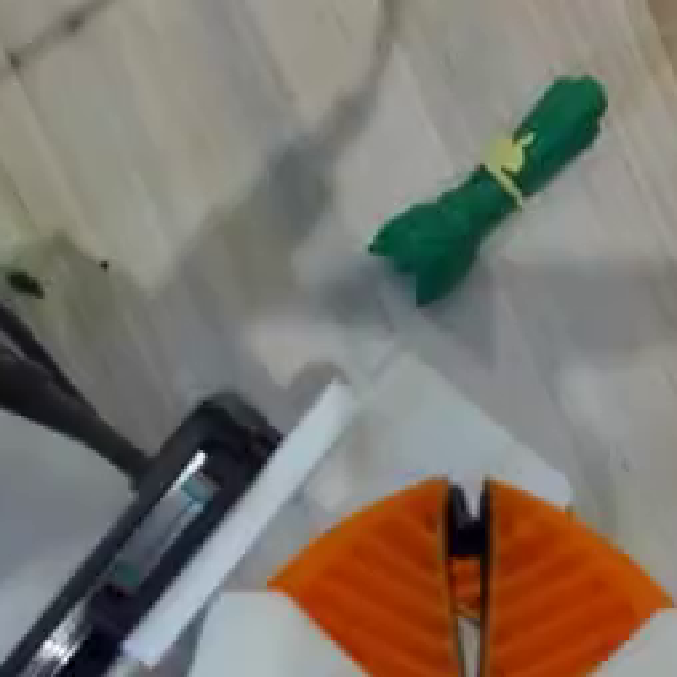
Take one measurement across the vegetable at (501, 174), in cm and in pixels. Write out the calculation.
Physical size ≈ 9.9 cm
Opposite edges: (402, 274), (596, 80)
Apparent size = √((596 − 402)² + (274 − 80)²) = 274 px
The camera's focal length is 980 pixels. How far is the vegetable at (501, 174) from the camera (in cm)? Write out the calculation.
Distance = focal length × physical size / apparent size = 980 × 9.9 / 274 = 35.4 cm
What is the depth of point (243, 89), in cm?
36.9
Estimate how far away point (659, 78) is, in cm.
37.2
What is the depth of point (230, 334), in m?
0.39
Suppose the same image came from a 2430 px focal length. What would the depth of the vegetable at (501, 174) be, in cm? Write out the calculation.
Distance = focal length × physical size / apparent size = 2430 × 9.9 / 274 = 87.8 cm
